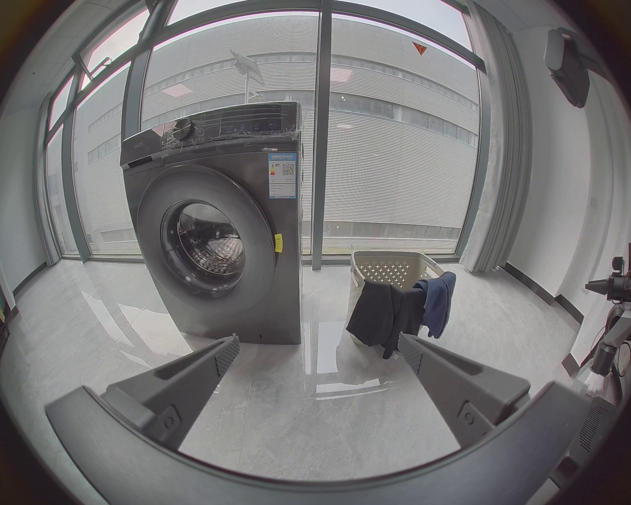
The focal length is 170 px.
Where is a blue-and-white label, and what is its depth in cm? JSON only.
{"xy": [283, 175], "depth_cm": 38.4}
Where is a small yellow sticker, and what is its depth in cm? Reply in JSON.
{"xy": [277, 242], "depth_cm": 46.1}
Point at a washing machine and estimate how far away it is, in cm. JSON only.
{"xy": [216, 224], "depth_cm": 47.6}
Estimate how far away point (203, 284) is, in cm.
52.7
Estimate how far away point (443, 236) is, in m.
1.409
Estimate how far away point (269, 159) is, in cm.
36.5
